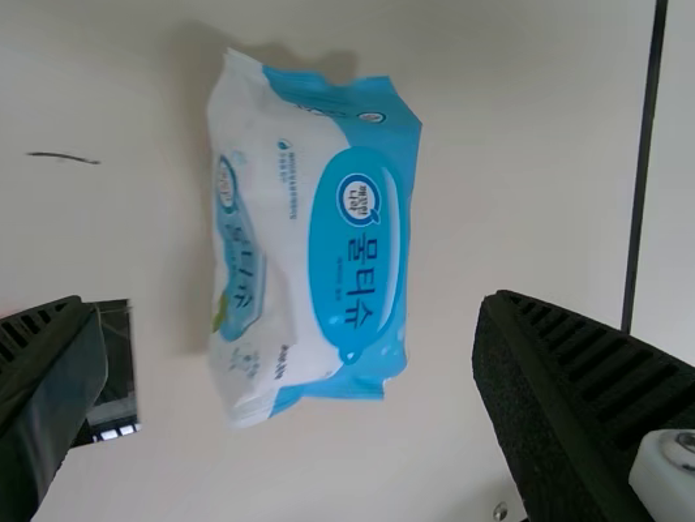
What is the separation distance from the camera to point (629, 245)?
41.0cm

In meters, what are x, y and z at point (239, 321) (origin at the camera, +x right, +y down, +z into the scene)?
(-0.039, 0.022, 0.183)

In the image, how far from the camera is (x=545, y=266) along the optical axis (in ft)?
1.153

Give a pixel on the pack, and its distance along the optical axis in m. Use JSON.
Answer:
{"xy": [299, 239], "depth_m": 0.171}

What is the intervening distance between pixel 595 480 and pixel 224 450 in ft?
0.659

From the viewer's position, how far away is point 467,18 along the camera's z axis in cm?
27.3

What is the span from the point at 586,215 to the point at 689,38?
0.175 meters

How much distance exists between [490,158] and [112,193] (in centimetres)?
21.0

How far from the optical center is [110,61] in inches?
7.16

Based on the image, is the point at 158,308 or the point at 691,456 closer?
the point at 691,456

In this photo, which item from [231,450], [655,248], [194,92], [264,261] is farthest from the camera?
[655,248]

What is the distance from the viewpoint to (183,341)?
0.216m

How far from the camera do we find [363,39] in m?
0.240

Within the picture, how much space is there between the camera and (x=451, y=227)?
0.295 metres

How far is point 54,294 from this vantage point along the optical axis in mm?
184

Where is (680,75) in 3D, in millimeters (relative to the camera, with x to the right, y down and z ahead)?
(260, -145, 407)

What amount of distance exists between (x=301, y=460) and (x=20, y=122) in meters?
0.199

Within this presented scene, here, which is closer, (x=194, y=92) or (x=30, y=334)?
(x=30, y=334)
